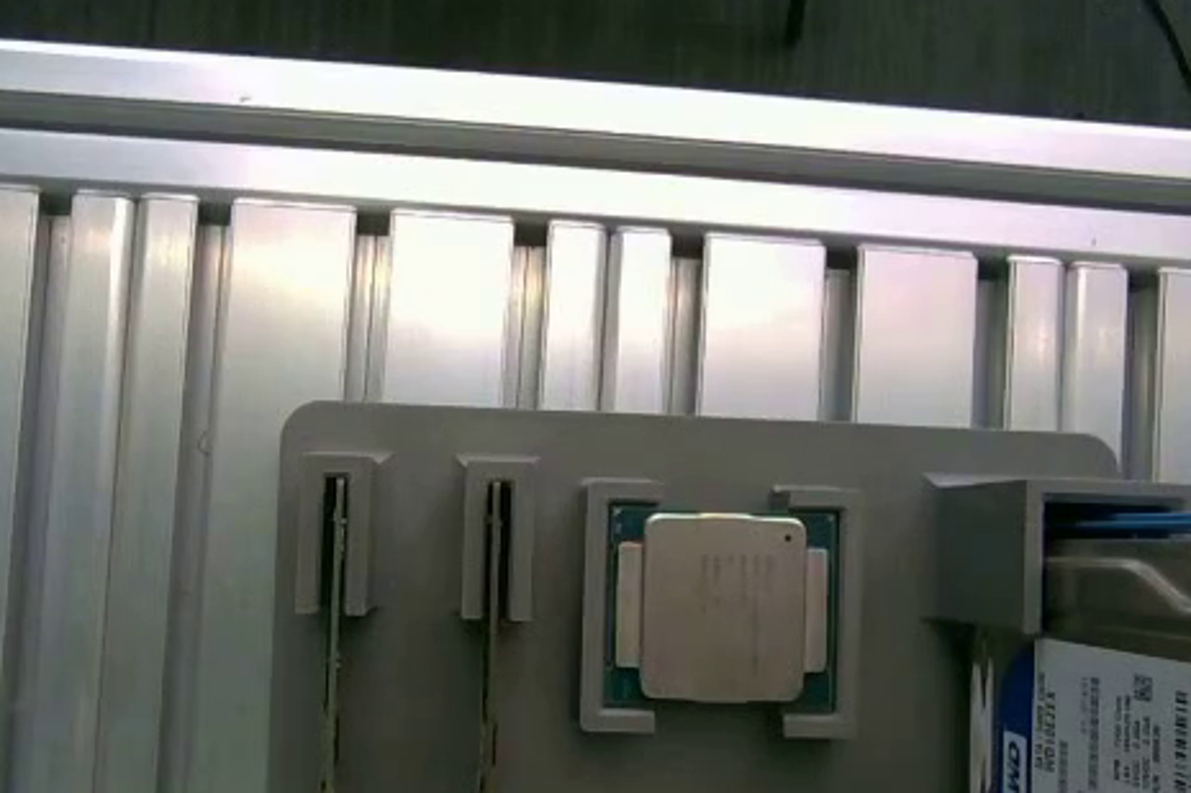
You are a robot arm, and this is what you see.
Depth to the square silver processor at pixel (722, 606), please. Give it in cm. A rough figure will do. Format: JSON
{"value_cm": 23}
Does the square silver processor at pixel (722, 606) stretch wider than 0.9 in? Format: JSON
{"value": true}
